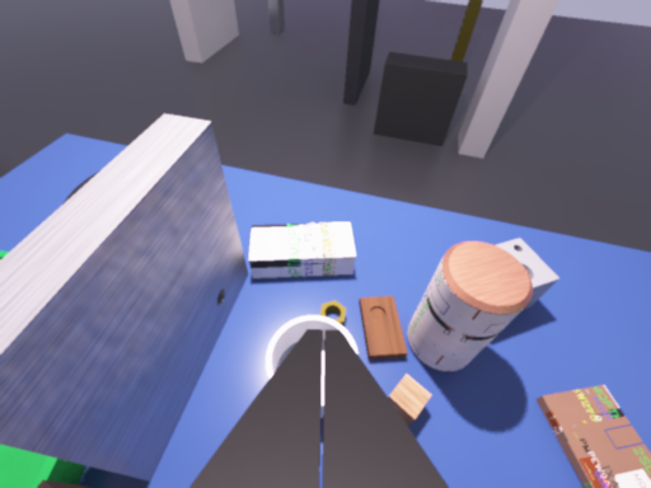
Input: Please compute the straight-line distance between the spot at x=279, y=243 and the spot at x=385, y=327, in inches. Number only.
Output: 5.7
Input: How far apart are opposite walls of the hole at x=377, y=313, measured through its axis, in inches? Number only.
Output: 0.7
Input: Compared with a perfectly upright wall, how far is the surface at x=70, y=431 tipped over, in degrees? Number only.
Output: 0
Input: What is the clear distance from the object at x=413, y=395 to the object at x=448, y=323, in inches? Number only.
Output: 1.2
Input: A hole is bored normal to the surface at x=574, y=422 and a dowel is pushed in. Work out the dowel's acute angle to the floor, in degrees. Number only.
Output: 90
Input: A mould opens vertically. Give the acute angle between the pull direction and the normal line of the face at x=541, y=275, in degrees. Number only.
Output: 0
